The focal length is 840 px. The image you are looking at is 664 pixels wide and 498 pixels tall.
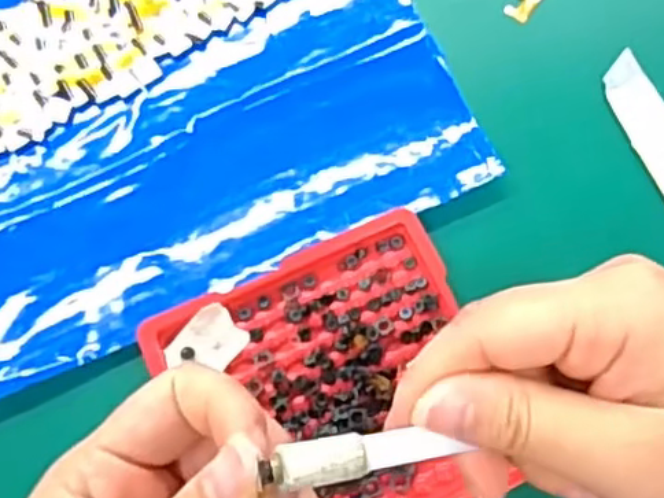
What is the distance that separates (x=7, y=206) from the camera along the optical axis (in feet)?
1.036

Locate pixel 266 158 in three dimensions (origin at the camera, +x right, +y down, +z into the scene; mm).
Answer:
(-22, -33, 312)

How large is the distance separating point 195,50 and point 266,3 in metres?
0.033

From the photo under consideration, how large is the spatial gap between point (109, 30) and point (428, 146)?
0.423ft

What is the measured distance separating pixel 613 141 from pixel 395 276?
0.096m

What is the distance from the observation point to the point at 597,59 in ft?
1.019

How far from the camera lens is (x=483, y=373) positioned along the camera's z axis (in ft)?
0.667

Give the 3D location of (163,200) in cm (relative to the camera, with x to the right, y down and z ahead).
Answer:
(-5.8, -1.8, 31.3)

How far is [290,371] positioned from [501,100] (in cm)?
12.6

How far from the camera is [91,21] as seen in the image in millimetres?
331

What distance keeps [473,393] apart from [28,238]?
7.11 inches

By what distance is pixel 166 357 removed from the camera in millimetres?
285

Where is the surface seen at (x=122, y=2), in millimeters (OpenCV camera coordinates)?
(-78, -95, 332)

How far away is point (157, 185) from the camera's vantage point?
0.315m

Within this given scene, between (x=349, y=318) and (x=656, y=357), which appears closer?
(x=656, y=357)

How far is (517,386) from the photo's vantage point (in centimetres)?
20.1

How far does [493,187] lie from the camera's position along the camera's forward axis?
0.299m

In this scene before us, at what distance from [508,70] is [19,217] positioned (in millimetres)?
185

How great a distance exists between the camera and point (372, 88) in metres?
0.317
